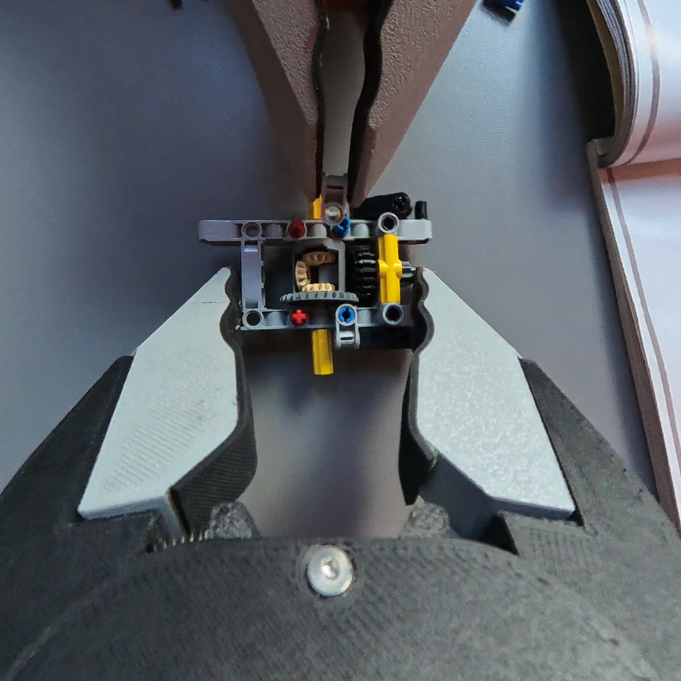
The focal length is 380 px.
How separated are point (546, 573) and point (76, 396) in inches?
6.53

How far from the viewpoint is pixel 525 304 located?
6.21 inches

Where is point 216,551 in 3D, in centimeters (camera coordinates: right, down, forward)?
(-1.7, 2.8, 5.4)

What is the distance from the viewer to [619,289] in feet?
0.517

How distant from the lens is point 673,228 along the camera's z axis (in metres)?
0.154

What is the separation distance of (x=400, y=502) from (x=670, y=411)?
0.110 meters

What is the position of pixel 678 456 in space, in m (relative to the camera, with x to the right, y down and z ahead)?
(0.129, 0.043, 0.156)

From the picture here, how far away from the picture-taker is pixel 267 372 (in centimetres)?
15.5

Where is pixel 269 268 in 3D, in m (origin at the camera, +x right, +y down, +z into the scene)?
(-0.028, -0.030, 0.150)

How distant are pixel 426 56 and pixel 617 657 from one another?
0.370ft

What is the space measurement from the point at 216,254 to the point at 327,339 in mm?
59

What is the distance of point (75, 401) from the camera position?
0.501 feet

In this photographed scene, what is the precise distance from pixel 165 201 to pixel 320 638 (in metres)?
0.155

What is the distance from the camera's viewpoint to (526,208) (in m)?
0.156

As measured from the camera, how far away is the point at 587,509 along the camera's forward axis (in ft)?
0.213

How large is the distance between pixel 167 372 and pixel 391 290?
7.7cm

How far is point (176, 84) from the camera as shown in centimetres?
14.9

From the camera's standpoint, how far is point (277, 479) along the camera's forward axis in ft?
0.515
